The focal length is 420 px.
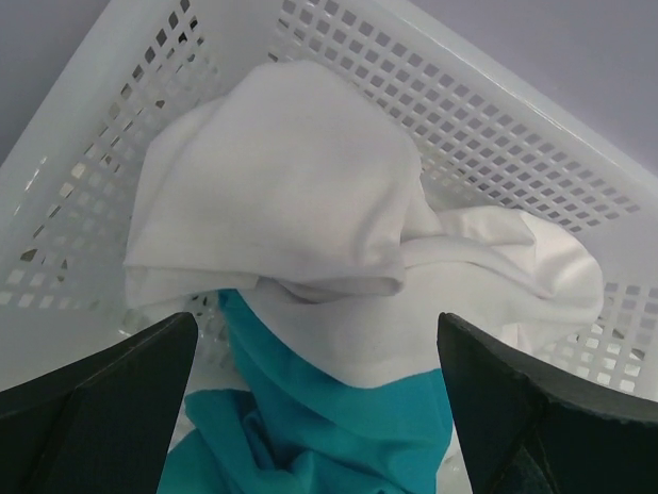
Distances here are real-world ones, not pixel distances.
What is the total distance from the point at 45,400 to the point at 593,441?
91mm

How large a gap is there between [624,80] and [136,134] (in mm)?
381

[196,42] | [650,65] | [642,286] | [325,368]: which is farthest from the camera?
[650,65]

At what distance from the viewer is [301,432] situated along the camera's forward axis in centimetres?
19.2

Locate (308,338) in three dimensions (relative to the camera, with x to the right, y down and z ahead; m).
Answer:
(-0.010, 0.042, 0.192)

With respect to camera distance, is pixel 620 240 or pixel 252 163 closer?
pixel 252 163

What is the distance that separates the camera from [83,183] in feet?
0.656

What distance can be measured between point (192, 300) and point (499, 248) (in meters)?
0.202

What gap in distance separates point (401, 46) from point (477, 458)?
202mm

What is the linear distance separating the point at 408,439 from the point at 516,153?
176 millimetres

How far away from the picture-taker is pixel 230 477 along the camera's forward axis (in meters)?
0.175

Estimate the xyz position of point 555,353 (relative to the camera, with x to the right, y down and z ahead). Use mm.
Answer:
(159, 75, 285)

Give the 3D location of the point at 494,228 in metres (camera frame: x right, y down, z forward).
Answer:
(0.112, -0.013, 0.277)

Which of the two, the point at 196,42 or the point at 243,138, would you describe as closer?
the point at 243,138

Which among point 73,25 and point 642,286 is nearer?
point 73,25

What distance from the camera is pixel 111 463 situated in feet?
0.302

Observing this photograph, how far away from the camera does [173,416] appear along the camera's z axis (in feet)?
0.416

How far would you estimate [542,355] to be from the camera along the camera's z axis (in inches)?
11.45

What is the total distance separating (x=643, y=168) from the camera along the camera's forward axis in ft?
0.768

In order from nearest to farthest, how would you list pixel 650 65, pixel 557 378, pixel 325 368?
pixel 557 378
pixel 325 368
pixel 650 65

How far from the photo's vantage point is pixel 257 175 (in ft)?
0.644

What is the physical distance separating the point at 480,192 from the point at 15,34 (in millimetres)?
285

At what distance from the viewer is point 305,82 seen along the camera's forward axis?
21.2 cm
